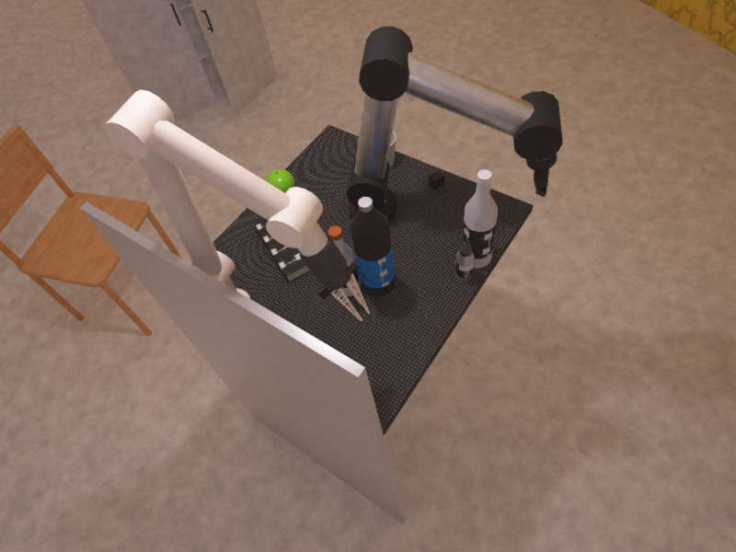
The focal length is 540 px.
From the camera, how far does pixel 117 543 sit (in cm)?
202.5

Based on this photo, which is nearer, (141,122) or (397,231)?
(141,122)

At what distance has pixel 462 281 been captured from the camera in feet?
4.55

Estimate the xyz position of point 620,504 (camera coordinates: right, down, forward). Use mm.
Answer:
(888, 804, 1913)

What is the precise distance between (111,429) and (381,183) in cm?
166.7

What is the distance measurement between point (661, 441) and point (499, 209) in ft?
3.91

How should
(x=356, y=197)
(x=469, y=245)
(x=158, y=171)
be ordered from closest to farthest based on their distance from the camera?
(x=158, y=171)
(x=469, y=245)
(x=356, y=197)

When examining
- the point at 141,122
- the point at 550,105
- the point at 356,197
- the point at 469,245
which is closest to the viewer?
the point at 141,122

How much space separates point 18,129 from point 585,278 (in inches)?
95.70

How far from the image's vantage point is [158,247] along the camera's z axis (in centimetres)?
107.3

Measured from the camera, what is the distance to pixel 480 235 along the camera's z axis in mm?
1289

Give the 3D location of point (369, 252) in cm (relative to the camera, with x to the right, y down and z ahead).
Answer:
(0.3, -5.3, 123.2)

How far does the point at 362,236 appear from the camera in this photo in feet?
3.92

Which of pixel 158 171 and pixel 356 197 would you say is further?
pixel 356 197

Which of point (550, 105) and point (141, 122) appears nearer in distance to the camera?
point (141, 122)

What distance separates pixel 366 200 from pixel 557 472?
55.22 inches

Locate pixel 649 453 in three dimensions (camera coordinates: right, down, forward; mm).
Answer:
(1032, 650, 1998)

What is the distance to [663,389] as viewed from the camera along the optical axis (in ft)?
6.96

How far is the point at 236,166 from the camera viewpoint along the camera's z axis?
91.5 cm

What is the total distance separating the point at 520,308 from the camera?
238.8cm

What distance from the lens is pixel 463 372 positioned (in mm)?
2252

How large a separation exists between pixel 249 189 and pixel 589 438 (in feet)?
5.62

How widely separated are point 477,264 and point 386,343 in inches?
12.35
